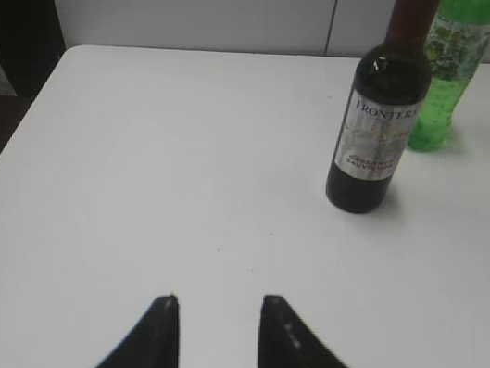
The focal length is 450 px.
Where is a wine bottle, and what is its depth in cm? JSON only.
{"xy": [392, 76], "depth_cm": 34.8}
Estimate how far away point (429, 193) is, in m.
0.479
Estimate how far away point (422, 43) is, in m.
0.340
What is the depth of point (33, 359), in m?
0.354
